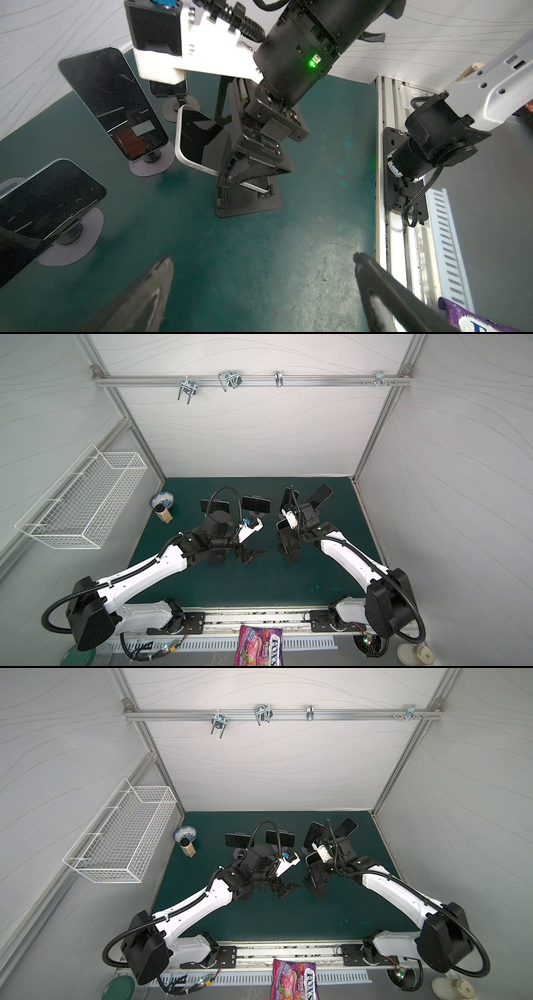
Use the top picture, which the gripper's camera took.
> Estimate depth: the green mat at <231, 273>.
0.275 m
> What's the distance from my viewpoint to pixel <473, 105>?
0.243 m
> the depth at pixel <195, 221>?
0.310 m
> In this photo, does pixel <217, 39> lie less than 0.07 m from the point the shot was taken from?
No
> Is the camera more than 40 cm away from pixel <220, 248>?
No
